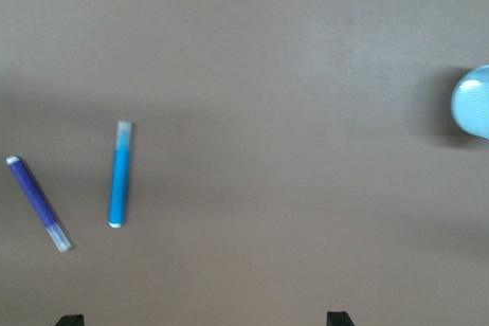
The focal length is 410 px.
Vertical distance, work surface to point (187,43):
0.0 cm
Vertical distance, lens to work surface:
48.6 cm
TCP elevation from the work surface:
34.0 cm
